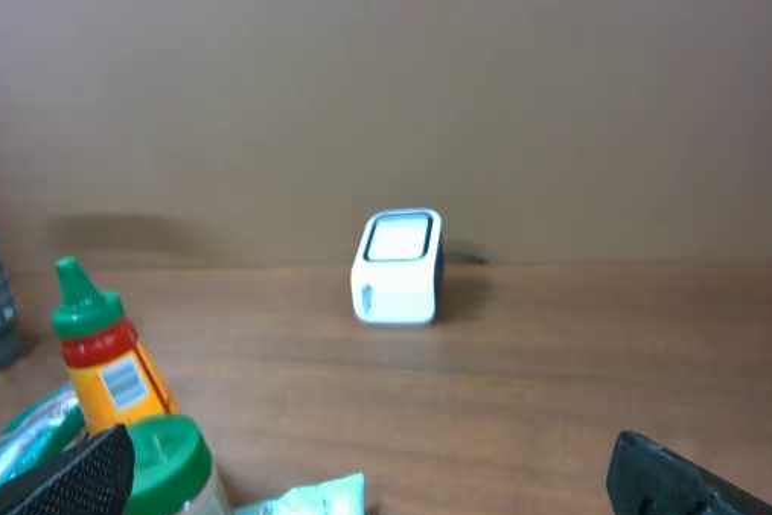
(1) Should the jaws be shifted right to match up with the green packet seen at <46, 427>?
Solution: No.
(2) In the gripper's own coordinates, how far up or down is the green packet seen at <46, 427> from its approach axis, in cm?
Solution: 18.8 cm down.
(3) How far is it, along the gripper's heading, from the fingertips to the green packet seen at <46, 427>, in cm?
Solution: 21.4 cm.
